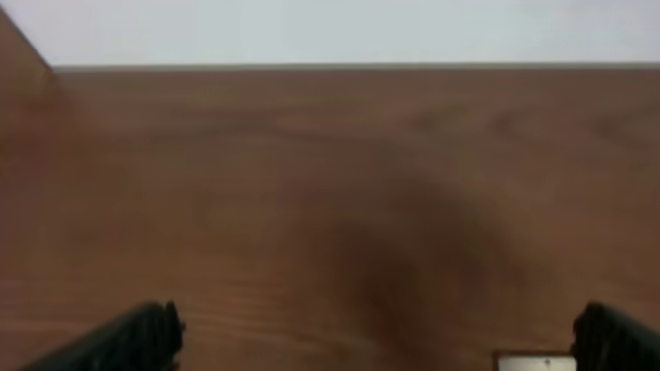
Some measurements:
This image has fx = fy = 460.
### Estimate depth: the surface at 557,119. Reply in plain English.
Estimated at 47.3 cm.

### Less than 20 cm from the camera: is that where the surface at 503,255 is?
no

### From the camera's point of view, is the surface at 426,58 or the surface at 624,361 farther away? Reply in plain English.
The surface at 426,58 is the more distant one.

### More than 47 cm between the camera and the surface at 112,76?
yes

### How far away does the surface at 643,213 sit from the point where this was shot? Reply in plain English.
About 39.3 cm from the camera.

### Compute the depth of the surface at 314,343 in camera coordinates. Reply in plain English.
The surface at 314,343 sits about 38.1 cm away.

